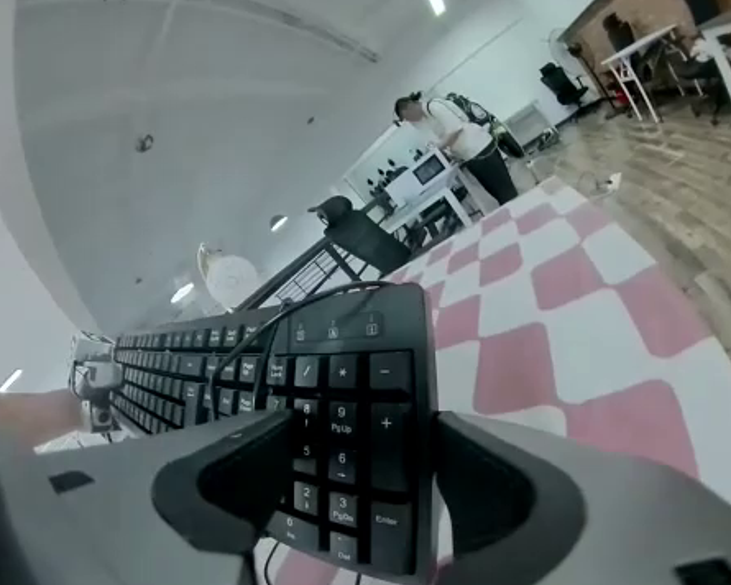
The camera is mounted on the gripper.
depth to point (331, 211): 5 feet.
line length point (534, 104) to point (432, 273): 19 feet.
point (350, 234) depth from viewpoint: 5 feet.
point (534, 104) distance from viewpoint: 12 feet.
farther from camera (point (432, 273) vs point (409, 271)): Point (409, 271).
